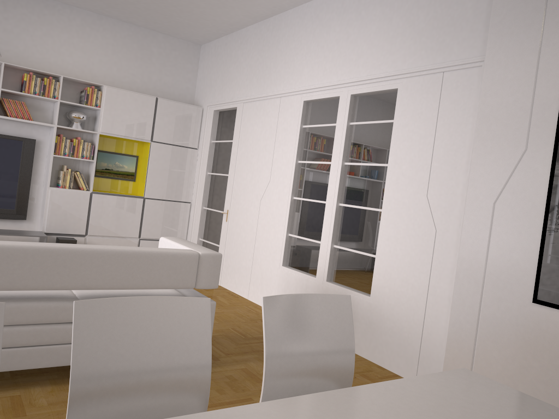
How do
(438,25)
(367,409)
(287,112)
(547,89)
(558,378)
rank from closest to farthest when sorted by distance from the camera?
(367,409) < (558,378) < (547,89) < (438,25) < (287,112)

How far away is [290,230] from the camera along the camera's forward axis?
17.6ft

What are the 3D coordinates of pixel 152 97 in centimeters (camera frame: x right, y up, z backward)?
(-183, 147, -696)

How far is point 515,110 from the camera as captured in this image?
10.3ft

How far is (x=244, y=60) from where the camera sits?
652 cm

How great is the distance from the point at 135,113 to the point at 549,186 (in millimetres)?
5493

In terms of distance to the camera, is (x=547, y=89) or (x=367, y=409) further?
(x=547, y=89)

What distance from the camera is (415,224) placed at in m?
3.91

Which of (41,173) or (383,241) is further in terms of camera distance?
(41,173)

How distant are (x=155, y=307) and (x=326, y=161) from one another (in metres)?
3.51

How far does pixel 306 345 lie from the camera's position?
2006 millimetres

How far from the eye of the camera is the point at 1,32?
618 cm

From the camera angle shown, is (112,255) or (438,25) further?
(438,25)

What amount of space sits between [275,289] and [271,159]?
4.99ft

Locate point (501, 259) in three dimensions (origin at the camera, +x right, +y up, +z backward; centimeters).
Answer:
(143, -39, -312)

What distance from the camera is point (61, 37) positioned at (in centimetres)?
658

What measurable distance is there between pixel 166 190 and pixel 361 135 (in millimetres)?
3611

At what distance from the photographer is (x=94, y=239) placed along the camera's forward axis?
6.67 meters

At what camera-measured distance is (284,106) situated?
562cm

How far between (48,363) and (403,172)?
116 inches

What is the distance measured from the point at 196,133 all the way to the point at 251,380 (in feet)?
15.5

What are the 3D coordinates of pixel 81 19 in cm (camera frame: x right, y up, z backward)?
(-274, 249, -669)

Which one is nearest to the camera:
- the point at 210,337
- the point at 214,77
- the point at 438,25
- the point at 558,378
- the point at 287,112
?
the point at 210,337
